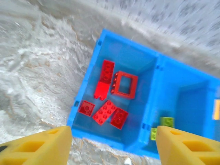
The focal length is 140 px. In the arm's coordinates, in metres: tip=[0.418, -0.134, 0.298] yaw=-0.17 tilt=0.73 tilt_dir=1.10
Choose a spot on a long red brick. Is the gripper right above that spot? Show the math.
Long red brick: pixel (105, 78)
Spot straight below the gripper: (87, 120)
Error right in the picture ≈ 0.043 m
Error up in the picture ≈ 0.112 m
Picture right, in the arm's axes = (cos(yaw), sin(yaw)) = (cos(-0.17), sin(-0.17)) = (0.986, -0.169)
Picture up, in the arm's axes = (-sin(yaw), cos(yaw)) = (0.169, 0.986)
Move = error right × picture right + error up × picture up = 0.043 × (0.986, -0.169) + 0.112 × (0.169, 0.986) = (0.061, 0.103) m
Goal = tip + move = (0.418, -0.134) + (0.061, 0.103) = (0.479, -0.031) m
Distance to move = √(0.061² + 0.103²) = 0.120 m
Lined up (within 0.02 m)? 0.120 ≥ 0.02, so no
